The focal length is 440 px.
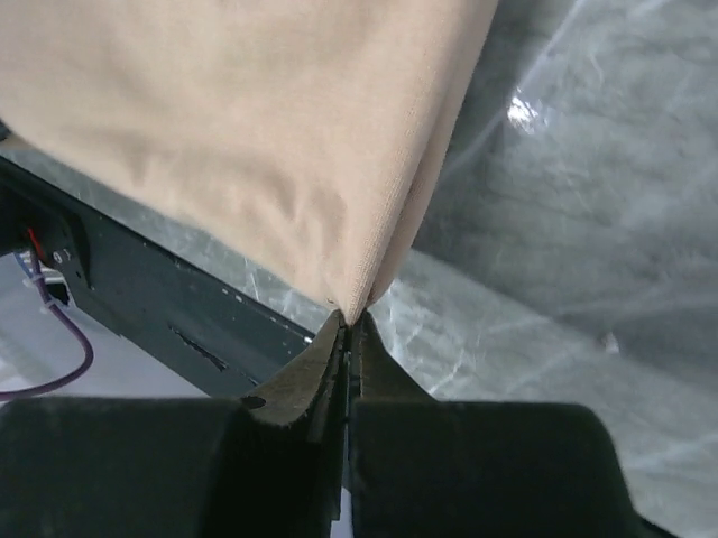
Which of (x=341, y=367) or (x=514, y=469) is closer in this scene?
(x=514, y=469)

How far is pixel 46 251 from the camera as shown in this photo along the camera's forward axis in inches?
14.55

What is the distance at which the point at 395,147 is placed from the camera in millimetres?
128

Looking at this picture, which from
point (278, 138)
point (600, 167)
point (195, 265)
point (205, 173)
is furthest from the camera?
point (195, 265)

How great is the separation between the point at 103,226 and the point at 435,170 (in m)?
0.269

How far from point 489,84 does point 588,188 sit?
4.3 centimetres

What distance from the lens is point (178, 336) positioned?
1.041 ft

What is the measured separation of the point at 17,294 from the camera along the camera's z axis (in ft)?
1.625

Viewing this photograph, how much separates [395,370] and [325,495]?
3.0cm

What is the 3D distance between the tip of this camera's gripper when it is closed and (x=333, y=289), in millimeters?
12

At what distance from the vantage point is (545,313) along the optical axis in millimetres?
159

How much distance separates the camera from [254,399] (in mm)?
76

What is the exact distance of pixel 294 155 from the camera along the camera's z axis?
16.0cm

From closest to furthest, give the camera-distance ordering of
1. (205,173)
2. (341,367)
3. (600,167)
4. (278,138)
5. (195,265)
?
(341,367)
(600,167)
(278,138)
(205,173)
(195,265)

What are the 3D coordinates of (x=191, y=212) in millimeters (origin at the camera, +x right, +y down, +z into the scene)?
(-76, -23, 189)

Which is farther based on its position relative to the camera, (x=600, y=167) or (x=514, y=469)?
(x=600, y=167)

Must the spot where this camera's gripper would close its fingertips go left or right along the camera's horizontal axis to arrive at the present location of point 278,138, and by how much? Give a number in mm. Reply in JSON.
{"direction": "left", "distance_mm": 28}

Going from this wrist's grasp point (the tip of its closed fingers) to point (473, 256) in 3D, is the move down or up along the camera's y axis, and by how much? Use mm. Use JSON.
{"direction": "up", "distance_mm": 22}

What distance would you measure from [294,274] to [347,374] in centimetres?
8.3

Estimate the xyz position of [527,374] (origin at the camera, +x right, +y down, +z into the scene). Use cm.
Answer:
(6.4, 4.3, 17.6)

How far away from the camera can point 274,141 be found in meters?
0.164

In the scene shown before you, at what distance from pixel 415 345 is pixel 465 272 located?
0.163ft

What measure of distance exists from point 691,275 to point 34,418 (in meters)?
0.153

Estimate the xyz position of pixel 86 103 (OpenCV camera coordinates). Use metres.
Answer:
(-0.126, -0.073, 0.195)

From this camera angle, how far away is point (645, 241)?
13.0 centimetres

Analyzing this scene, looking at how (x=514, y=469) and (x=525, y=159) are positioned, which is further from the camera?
(x=525, y=159)

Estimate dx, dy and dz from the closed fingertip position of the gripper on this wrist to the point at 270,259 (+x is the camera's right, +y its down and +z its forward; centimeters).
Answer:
(-3.3, -2.1, 2.7)
